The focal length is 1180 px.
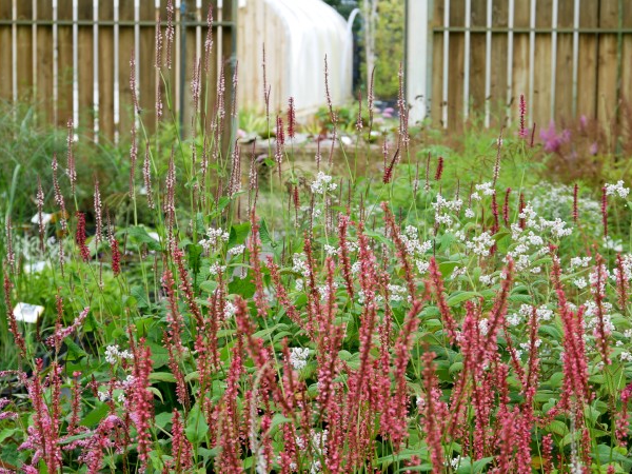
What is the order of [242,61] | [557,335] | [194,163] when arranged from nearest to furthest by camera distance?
1. [557,335]
2. [194,163]
3. [242,61]

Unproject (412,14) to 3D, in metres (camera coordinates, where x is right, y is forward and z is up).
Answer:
(0.72, 8.83, 1.66)

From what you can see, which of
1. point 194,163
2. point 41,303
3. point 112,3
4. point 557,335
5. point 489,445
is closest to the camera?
point 489,445

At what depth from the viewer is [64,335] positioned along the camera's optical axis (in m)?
2.58

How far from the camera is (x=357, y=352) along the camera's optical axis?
2.67 meters

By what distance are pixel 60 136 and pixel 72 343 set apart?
484cm

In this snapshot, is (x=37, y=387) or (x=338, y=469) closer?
(x=338, y=469)

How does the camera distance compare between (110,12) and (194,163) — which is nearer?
(194,163)

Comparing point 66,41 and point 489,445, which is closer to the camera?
point 489,445

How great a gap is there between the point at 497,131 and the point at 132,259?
2.33 meters

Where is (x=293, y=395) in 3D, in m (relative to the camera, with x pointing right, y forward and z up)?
(-0.03, 1.60, -0.21)

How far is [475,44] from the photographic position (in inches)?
349

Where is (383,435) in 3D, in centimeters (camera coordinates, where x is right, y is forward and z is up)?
(12, 204, -34)

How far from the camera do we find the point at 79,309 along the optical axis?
3.17 meters

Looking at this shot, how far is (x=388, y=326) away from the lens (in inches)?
81.5

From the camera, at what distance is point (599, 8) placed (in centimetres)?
885

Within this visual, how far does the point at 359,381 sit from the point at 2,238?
2832 mm

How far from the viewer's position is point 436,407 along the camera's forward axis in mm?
1683

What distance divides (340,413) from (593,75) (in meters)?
7.27

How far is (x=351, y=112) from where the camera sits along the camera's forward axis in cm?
1629

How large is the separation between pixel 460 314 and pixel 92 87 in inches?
273

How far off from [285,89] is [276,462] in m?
14.1

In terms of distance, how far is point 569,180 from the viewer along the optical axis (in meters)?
6.94
